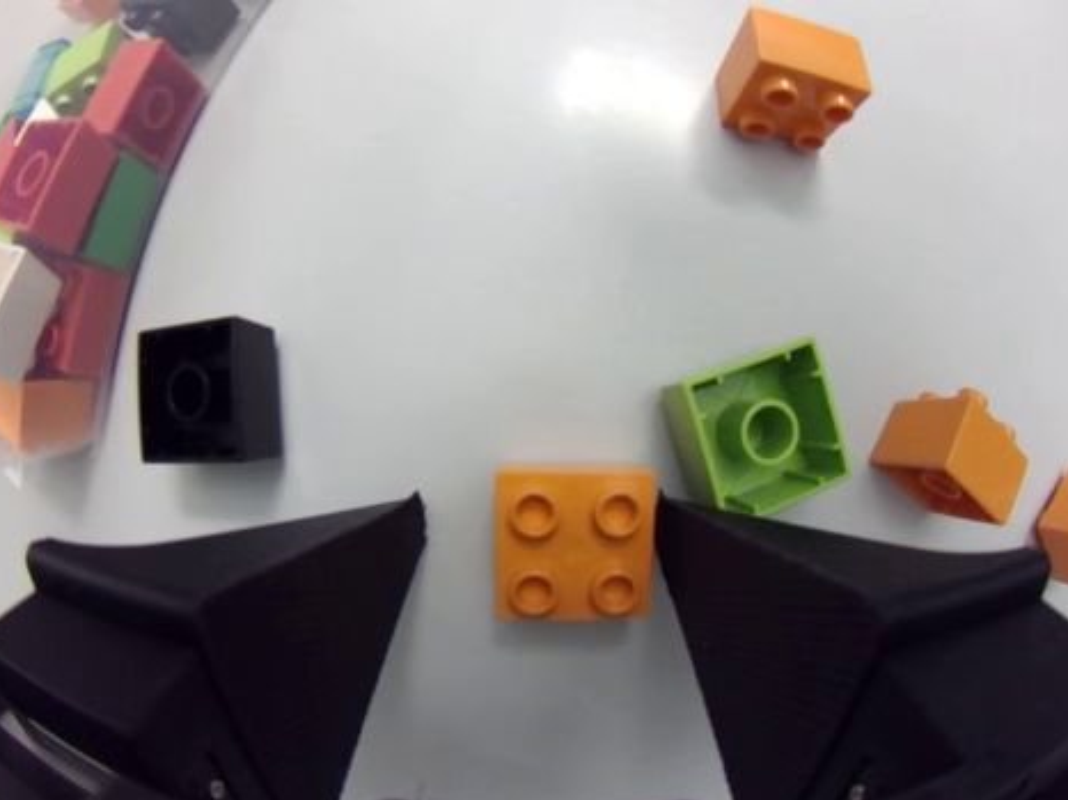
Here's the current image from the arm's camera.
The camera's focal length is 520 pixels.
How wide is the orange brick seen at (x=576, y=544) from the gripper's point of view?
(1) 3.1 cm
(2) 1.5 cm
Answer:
(1)
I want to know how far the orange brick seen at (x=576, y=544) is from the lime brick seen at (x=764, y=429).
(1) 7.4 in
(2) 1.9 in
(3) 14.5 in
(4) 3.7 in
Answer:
(2)
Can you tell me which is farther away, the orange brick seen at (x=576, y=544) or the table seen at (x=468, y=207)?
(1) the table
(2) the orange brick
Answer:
(1)
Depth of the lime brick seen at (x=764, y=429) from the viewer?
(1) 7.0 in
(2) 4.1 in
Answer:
(2)
